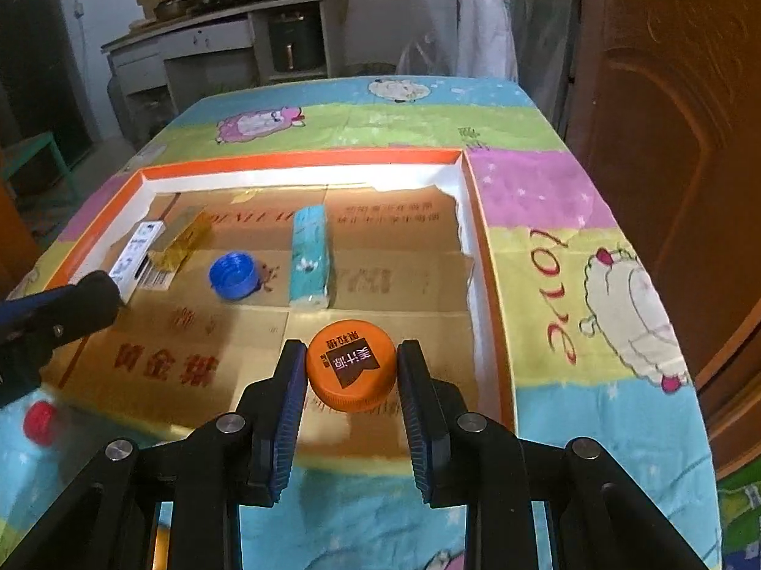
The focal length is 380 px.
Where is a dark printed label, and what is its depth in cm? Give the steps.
Position in the image: (353, 357)
Endpoints: (332, 367), (368, 345)
Apparent size = √((368 - 332)² + (367 - 345)²) = 42 px
Physical size ≈ 1.3 cm
Depth = focal length · physical size / apparent size = 380 · 1.3 / 42 = 11.8 cm
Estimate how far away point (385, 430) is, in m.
0.16
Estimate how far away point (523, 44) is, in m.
1.29
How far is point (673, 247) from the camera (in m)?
0.45
